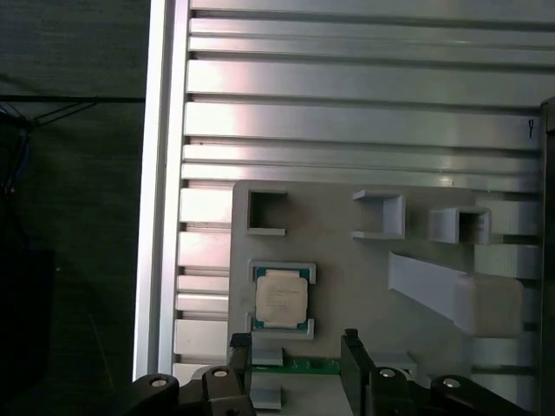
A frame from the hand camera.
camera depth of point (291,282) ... 29.2 cm
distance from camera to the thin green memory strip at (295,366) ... 28.7 cm
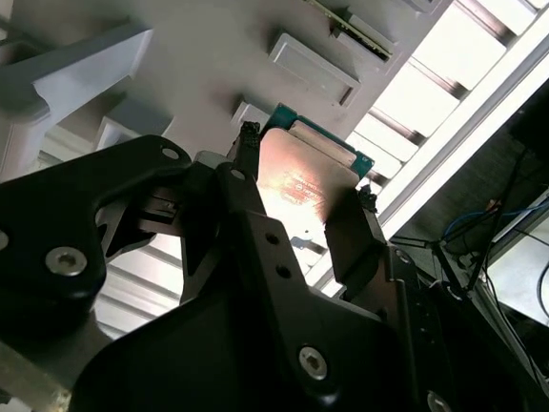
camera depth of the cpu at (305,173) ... 14.6 cm
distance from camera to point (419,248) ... 127.1 cm
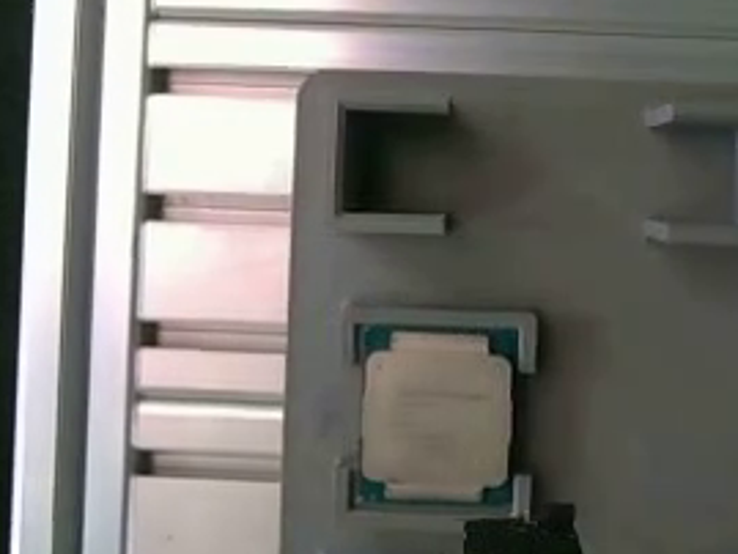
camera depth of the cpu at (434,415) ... 32.5 cm
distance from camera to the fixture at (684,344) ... 33.2 cm
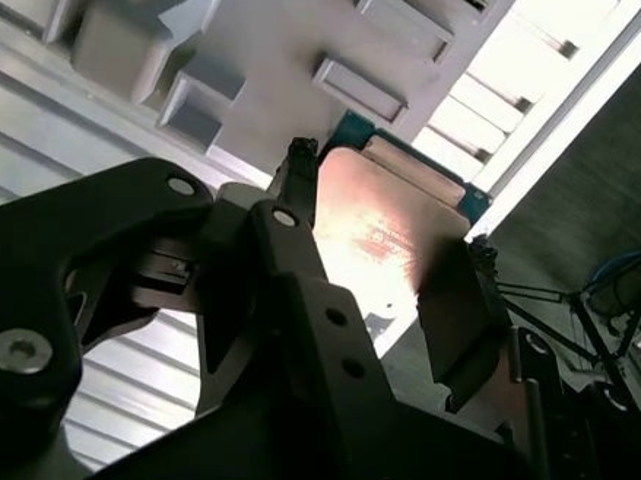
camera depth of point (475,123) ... 36.8 cm
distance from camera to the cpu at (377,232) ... 14.9 cm
